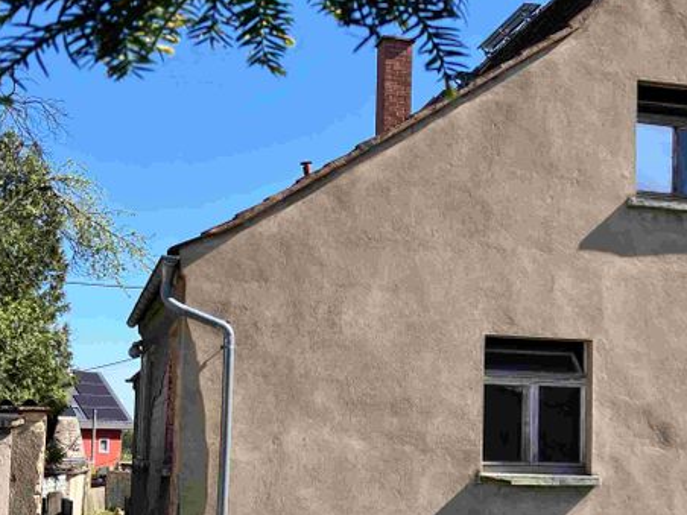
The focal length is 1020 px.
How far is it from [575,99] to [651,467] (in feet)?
12.5

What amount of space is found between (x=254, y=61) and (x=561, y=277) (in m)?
9.09

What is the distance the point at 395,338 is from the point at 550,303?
5.40 ft

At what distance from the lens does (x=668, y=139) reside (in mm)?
10877

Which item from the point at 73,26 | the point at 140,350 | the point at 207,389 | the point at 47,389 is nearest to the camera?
the point at 73,26

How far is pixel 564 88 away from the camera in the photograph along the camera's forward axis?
1046 centimetres

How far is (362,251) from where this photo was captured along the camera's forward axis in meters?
9.79

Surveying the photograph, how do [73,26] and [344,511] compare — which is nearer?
[73,26]

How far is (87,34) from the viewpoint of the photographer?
42.1 inches

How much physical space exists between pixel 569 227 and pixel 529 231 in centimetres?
43

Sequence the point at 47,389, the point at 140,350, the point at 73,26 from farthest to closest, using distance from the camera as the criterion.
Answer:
1. the point at 47,389
2. the point at 140,350
3. the point at 73,26

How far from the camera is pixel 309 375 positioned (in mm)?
9496

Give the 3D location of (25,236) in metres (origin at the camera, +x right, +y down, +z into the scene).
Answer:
(-6.75, -0.42, 22.32)

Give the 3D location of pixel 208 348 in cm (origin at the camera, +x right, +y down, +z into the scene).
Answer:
(-121, 83, 933)

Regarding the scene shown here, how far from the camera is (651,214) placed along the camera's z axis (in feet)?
34.4

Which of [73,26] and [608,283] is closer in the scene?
[73,26]

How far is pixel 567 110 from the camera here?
10.4m

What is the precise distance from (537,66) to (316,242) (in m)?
2.94

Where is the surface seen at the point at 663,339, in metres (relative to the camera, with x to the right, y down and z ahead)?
(3.29, 0.84, 10.31)

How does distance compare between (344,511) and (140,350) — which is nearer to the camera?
(344,511)

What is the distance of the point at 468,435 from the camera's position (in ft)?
31.9

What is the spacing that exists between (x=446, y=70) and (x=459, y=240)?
8733mm

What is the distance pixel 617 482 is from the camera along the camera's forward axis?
390 inches
